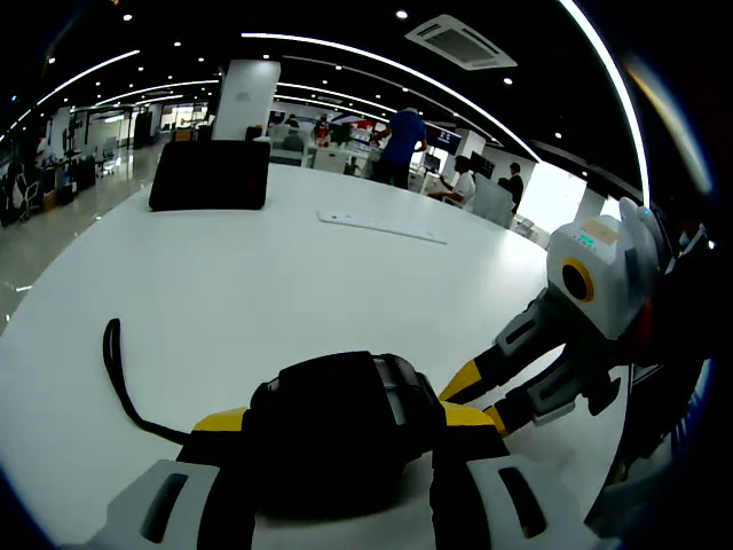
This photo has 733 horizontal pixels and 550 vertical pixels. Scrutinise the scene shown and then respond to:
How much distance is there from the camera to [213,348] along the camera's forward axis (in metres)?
0.163

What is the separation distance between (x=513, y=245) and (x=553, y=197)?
525.4 centimetres

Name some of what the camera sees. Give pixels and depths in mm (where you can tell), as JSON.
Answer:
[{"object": "black tape measure", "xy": [344, 427], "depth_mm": 70}, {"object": "black strap", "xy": [116, 367]}]

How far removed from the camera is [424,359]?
217mm

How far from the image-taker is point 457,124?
5.142 metres

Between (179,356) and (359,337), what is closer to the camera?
(179,356)

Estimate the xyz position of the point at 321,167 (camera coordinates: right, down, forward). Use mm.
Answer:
(-420, -1577, 2839)

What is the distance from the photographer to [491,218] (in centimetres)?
145.2

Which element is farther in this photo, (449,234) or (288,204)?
(449,234)

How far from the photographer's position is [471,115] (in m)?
4.169

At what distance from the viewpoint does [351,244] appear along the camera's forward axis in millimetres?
374

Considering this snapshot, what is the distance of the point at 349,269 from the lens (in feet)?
1.017

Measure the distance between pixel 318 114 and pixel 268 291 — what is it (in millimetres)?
6968

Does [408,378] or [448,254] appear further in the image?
[448,254]

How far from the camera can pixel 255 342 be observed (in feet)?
0.598

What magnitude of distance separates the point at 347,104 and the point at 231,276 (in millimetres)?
7101

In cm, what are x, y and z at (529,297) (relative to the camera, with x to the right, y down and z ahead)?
(39.2, 1.6, 43.9)

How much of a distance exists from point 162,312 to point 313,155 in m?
3.096
